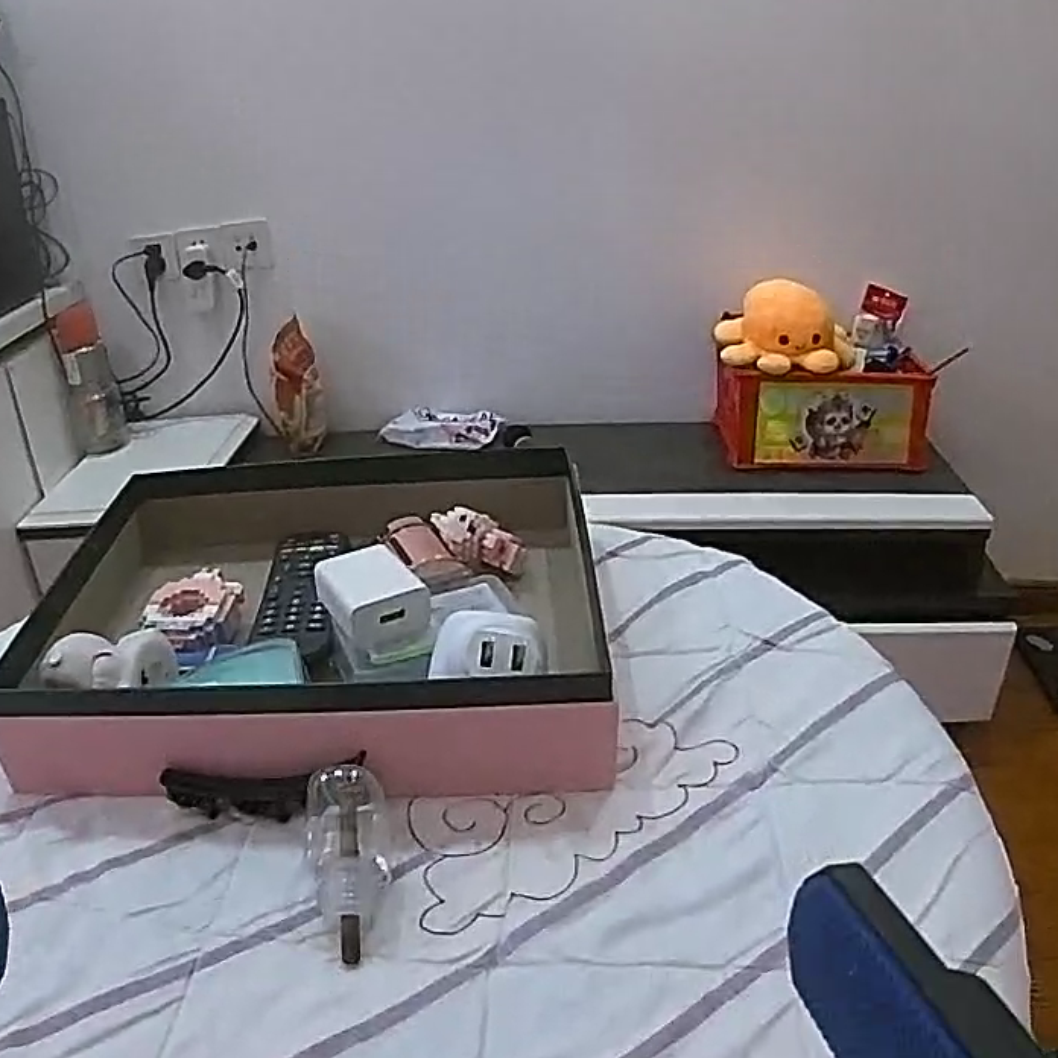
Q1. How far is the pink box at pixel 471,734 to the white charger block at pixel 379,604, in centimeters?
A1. Roughly 8.2 cm.

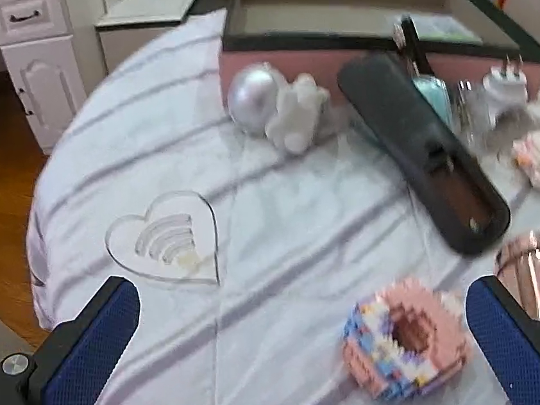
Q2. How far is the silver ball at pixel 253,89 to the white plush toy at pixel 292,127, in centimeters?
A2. Roughly 3.9 cm.

